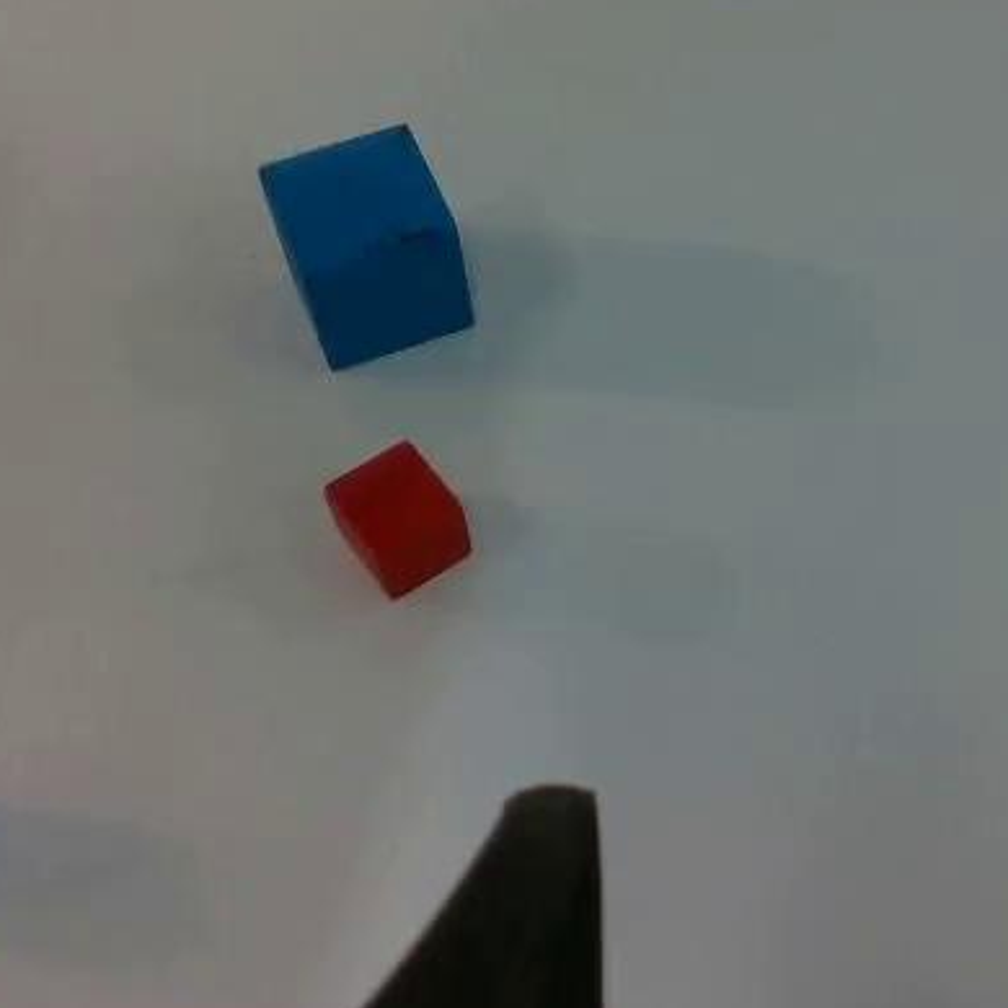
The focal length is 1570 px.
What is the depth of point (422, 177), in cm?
47.9
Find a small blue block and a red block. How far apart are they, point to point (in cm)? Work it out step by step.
Small blue block: at (368, 231), depth: about 46.8 cm
Red block: at (401, 520), depth: about 44.1 cm
Difference across the image: about 8.6 cm
Depth difference = 46.8 - 44.1 = 2.7 cm
Straight-line distance = sqrt(difference across the image^2 + depth difference^2) = sqrt(8.6^2 + 2.7^2) = 9.0 cm
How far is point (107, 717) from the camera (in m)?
0.437
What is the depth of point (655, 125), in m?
0.564
